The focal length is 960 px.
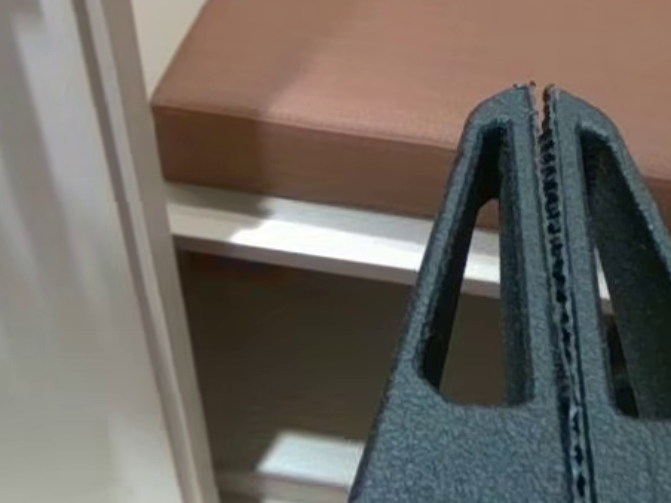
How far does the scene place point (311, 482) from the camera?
1.099 meters

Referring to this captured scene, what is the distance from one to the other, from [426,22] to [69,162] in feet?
1.207

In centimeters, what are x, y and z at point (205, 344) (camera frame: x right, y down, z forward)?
(-15.2, 11.0, 120.2)

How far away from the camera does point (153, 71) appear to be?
3.118ft

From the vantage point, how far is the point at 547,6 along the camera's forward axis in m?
0.891

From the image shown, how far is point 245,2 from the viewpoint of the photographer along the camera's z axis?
893mm

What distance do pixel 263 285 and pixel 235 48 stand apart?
46.7 centimetres

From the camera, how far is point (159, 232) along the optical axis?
734mm

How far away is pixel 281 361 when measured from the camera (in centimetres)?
118.7

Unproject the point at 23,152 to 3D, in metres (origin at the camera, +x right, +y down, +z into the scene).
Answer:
(-0.203, -0.067, 0.656)

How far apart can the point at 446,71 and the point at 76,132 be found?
0.329m

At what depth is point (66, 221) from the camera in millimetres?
698

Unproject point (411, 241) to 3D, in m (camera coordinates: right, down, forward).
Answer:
(0.067, -0.010, 0.815)

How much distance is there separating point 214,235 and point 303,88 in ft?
0.472

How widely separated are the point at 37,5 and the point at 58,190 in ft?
0.490

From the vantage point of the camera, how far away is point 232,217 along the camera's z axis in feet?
2.746

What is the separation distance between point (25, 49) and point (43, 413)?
39.2 centimetres

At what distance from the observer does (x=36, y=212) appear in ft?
2.281
